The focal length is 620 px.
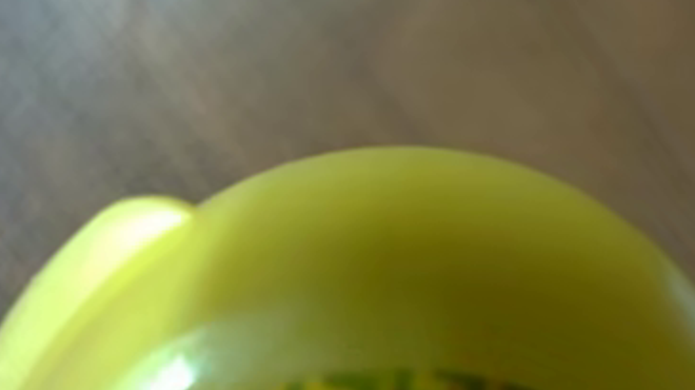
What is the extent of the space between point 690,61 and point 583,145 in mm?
46

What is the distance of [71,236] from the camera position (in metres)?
0.16

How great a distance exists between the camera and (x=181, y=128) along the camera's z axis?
6.56 inches

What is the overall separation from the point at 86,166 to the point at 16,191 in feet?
0.06

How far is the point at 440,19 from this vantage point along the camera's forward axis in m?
0.17

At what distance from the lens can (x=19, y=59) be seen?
0.16m

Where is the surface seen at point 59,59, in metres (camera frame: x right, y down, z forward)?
(-0.073, -0.035, 0.163)

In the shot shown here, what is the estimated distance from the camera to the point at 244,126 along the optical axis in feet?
0.55

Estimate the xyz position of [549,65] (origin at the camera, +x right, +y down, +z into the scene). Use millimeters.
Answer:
(60, -39, 179)

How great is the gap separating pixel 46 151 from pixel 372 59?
0.289 feet

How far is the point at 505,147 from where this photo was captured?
17.7cm

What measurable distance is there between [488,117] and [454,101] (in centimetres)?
1.1

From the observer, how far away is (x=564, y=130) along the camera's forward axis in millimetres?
180

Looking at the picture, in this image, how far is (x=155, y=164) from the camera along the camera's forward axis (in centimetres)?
16.6

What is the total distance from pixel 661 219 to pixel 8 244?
184mm

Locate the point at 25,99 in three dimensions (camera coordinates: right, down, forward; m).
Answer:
(-0.081, -0.024, 0.162)

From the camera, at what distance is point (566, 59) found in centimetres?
18.0

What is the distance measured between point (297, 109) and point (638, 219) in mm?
108
